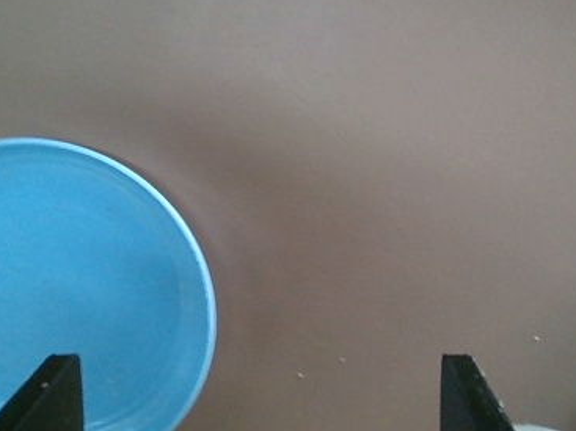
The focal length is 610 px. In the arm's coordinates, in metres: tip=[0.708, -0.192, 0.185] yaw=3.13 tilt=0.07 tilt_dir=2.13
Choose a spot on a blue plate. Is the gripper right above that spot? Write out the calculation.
Blue plate: at (19, 251)
Where the gripper would land: (271, 194)
Error right in the picture ≈ -0.146 m
Error up in the picture ≈ -0.028 m
Picture right, in the arm's axes = (cos(yaw), sin(yaw)) = (cos(3.13), sin(3.13)) = (-1.000, 0.012)
Picture up, in the arm's axes = (-sin(yaw), cos(yaw)) = (-0.012, -1.000)
Move = error right × picture right + error up × picture up = -0.146 × (-1.000, 0.012) + (-0.028) × (-0.012, -1.000) = (0.146, 0.026) m
New position = tip + move = (0.708, -0.192) + (0.146, 0.026) = (0.854, -0.166) m
Length of the move = √(0.146² + 0.026²) = 0.148 m
Lined up (within 0.02 m)? 0.148 ≥ 0.02, so no
